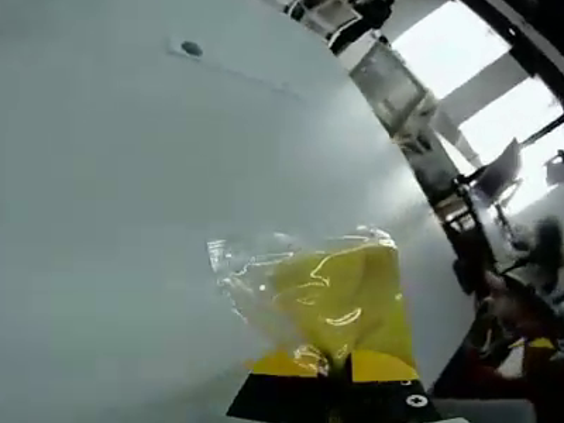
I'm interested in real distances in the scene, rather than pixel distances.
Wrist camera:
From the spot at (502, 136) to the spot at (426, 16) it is 2.4 metres.
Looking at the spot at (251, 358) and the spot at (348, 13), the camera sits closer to the spot at (251, 358).
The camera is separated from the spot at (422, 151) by 2.1 metres.
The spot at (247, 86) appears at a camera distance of 0.4 metres.
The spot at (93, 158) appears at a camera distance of 0.2 metres.
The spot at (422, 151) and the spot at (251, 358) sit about 2.3 metres from each other.
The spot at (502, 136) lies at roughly 3.2 metres from the camera.
